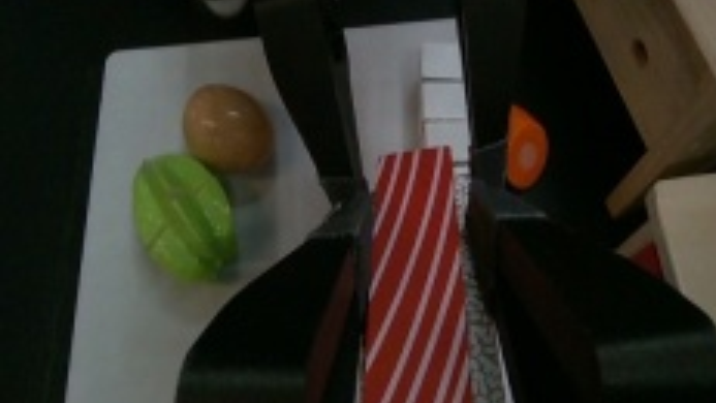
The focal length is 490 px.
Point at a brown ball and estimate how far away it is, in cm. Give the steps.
Pixel: (224, 128)
Endpoints: (184, 128), (271, 128)
Span in pixels = 271 - 184 = 87 px
Physical span ≈ 5.4 cm
Depth = focal length × physical span / span in pixels = 490 × 5.4 / 87 = 30.4 cm
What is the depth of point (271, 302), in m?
0.086
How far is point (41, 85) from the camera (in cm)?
35.2
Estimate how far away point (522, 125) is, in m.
0.316
